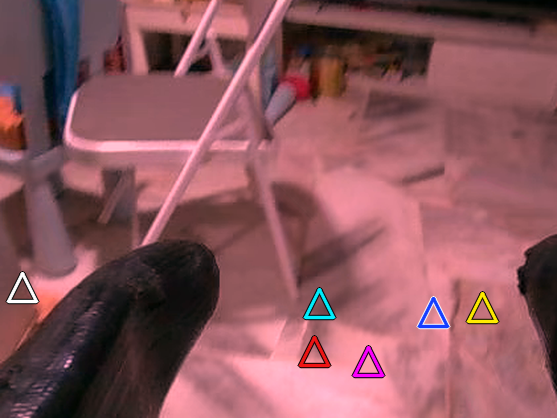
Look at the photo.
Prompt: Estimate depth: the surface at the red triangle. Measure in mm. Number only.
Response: 1078

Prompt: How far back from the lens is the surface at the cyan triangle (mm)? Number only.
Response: 1192

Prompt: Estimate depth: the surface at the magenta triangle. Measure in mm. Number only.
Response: 1055

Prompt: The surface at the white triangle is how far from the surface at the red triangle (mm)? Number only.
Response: 547

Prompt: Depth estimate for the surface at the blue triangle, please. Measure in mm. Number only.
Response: 1172

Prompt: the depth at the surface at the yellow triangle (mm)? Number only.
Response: 1186

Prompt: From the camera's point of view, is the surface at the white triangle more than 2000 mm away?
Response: No.

